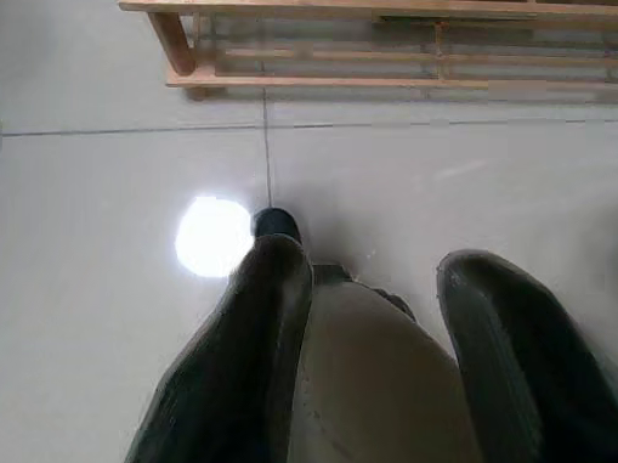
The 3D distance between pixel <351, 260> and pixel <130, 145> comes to 31.0cm.
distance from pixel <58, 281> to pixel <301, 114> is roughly 36.1cm
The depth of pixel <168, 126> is 62.7cm.
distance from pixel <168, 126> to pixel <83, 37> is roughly 14.6cm
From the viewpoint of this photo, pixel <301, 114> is 62.9cm away.
